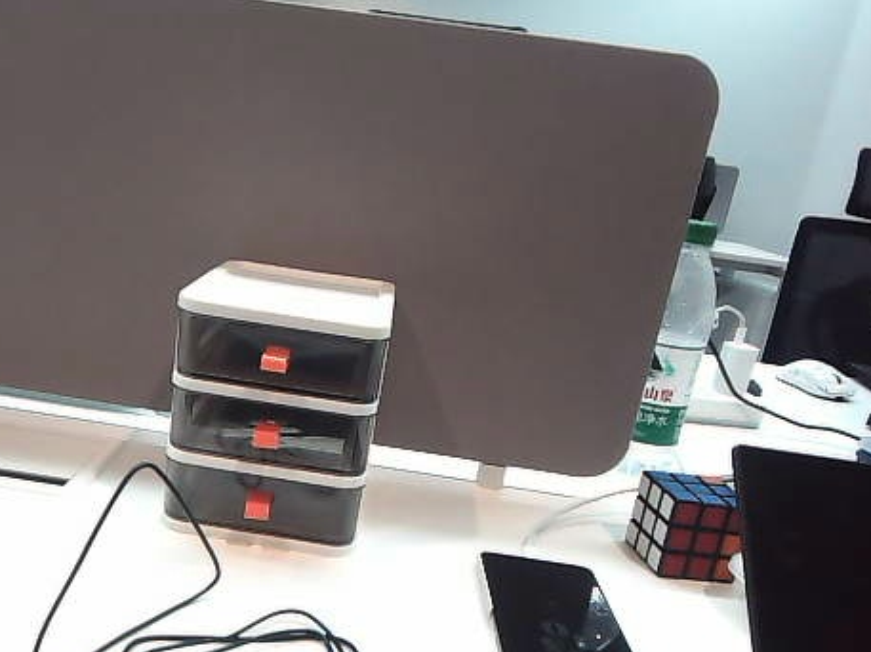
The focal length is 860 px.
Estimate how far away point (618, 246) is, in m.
0.654
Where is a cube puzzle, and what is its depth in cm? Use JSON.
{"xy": [683, 530], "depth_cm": 60.1}
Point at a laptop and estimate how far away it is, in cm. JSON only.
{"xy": [828, 525], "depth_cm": 36.8}
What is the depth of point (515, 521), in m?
0.671
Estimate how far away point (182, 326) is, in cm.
54.5
